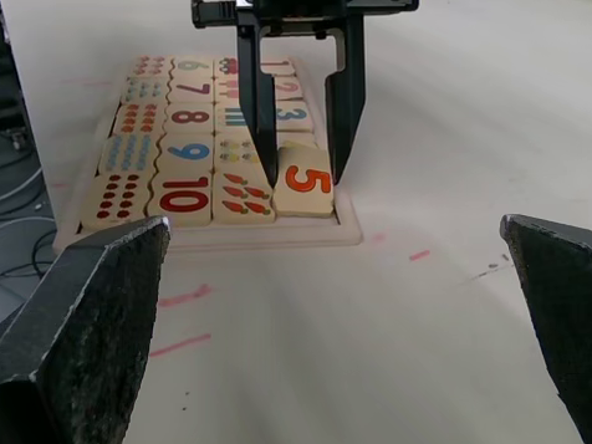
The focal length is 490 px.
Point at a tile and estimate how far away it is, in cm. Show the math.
Location: (305, 185)
Endpoints: (277, 182), (332, 182)
Apparent size = 332 - 277 = 55 px
True size ≈ 2.7 cm
Distance = focal length * true size / apparent size = 490 * 2.7 / 55 = 24.1 cm
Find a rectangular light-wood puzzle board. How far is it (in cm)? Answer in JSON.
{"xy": [172, 154], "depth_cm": 26.1}
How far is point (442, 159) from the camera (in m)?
0.281
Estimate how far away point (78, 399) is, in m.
0.062
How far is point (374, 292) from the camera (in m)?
0.197
